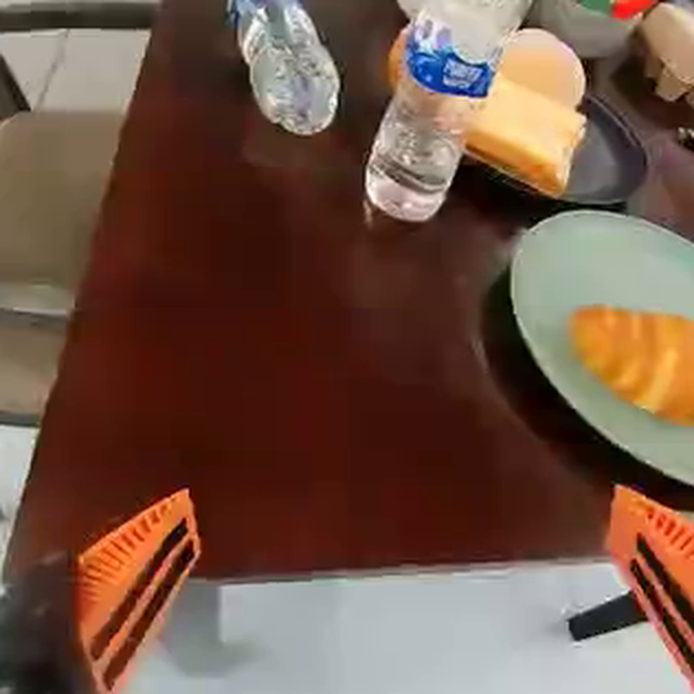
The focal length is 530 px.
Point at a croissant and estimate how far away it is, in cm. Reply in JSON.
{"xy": [668, 365], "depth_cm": 33.5}
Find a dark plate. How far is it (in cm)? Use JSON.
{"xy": [613, 168], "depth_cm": 52.2}
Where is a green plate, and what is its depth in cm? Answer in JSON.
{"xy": [605, 255], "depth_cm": 42.7}
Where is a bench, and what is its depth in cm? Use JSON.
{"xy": [295, 352], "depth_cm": 30.3}
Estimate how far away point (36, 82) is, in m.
1.378
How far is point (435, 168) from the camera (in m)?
0.365
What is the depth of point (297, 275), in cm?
33.6
